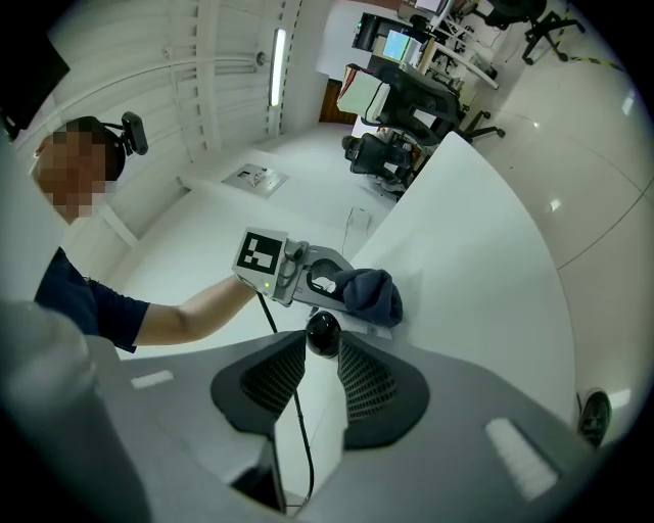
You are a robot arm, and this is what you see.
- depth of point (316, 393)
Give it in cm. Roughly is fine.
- 35 cm
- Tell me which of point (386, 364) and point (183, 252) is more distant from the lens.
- point (183, 252)
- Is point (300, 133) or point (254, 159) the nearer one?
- point (254, 159)
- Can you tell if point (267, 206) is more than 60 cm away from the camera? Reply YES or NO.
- YES
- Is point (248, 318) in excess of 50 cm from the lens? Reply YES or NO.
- YES
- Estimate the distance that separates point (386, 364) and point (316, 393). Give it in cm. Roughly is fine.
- 44 cm
